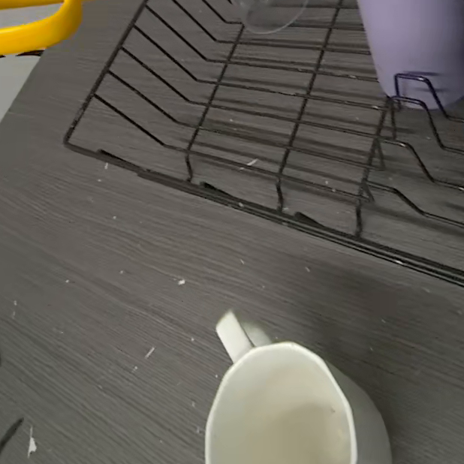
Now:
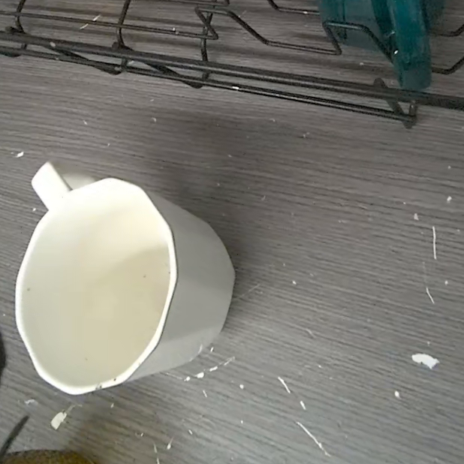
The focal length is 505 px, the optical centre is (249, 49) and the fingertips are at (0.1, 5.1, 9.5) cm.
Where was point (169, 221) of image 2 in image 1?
[348, 398]
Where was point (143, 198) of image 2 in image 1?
[322, 368]
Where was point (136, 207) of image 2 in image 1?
[305, 370]
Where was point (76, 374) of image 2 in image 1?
out of view
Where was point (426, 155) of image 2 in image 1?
out of view
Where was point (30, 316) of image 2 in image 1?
out of view
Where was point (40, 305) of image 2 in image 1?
[222, 455]
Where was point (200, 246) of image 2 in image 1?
[368, 422]
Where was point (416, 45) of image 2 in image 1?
out of view
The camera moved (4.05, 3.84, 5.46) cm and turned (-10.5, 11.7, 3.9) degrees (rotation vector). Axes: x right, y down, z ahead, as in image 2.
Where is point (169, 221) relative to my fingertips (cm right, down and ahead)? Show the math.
Match in image 1: (348, 398)
Lens distortion: small
With the camera's turn undone = (348, 398) rotated by (10.5, -11.7, -3.9) degrees = (257, 267)
Disparity in x = 257 - 169 = 88 px
Pixels from centre = 257 - 249 = 8 px
Depth = (focal length · move right - pixels from centre · move ahead) / disparity = (505 · 4.05 - 8 · 5.46) / 88 = (2045.25 - 43.68) / 88 = 2001.57 / 88 = 22.7 cm
Right of the camera ≈ -3.6 cm
Down from the camera ≈ 7.2 cm
From the fingertips = (right, down, depth) - fingertips = (-3.6, 7.2, 22.7) - (0.1, 5.1, 9.5) = (-3.7, 2.1, 13.2) cm
Would closing now pinch that exact spot? no
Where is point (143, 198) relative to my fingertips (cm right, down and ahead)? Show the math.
Match in image 1: (322, 368)
Lens distortion: small
With the camera's turn undone = (322, 368) rotated by (10.5, -11.7, -3.9) degrees = (233, 246)
Disparity in x = 233 - 143 = 90 px
Pixels from centre = 233 - 249 = -16 px
Depth = (focal length · move right - pixels from centre · move ahead) / disparity = (505 · 4.05 - (-16) · 5.46) / 90 = (2045.25 - (-87.36)) / 90 = 2132.61 / 90 = 23.7 cm
Right of the camera ≈ -5.0 cm
Down from the camera ≈ 6.5 cm
From the fingertips = (right, down, depth) - fingertips = (-5.0, 6.5, 23.7) - (0.1, 5.1, 9.5) = (-5.1, 1.4, 14.2) cm
Would closing now pinch that exact spot? no
